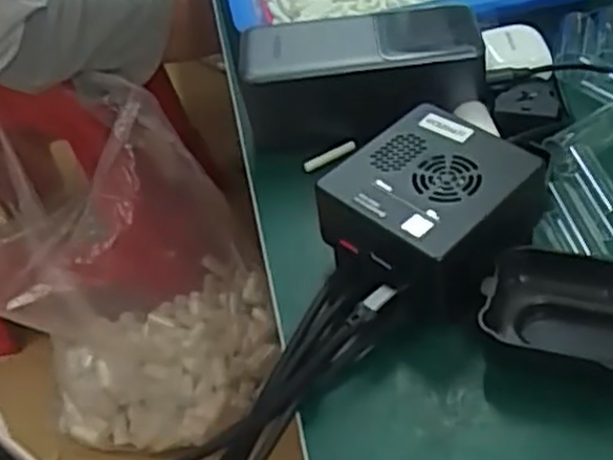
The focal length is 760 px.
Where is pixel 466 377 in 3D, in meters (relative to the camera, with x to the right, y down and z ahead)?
(0.066, 0.061, 0.306)

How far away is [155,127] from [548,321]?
656 millimetres

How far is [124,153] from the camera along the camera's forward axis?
862mm

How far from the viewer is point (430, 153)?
1.097 ft

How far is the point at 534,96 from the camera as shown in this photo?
1.309ft

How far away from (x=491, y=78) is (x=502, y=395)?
19.4 cm

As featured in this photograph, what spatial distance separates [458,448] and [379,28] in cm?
23.4

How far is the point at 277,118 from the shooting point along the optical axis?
0.412m

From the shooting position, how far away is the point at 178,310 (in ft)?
3.953

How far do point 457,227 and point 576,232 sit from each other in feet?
0.313

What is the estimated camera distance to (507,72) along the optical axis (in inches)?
16.18

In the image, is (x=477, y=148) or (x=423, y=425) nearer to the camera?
(x=423, y=425)

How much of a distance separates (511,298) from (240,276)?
2.949 ft

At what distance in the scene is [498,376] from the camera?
300 millimetres

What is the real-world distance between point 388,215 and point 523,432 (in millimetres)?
102

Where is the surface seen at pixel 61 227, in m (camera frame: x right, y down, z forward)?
(-0.253, -0.004, 0.856)

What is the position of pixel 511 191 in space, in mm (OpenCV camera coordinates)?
(87, -16, 309)

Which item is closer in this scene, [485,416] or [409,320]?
[485,416]

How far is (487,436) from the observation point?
291 mm

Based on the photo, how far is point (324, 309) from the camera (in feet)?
1.100
